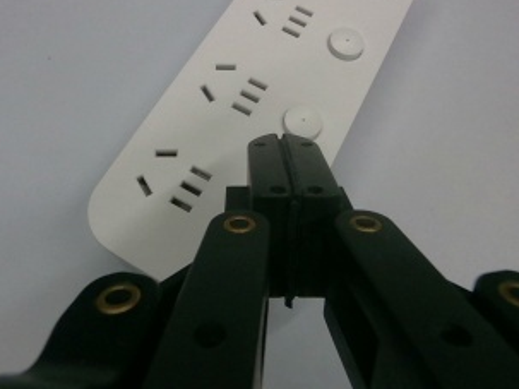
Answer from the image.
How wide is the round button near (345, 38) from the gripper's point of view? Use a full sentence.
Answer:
A gripper closing on the round button near (345, 38) needs an opening of about 1.4 centimeters.
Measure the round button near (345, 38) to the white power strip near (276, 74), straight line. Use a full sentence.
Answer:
The distance from the round button near (345, 38) to the white power strip near (276, 74) is 3.3 centimeters.
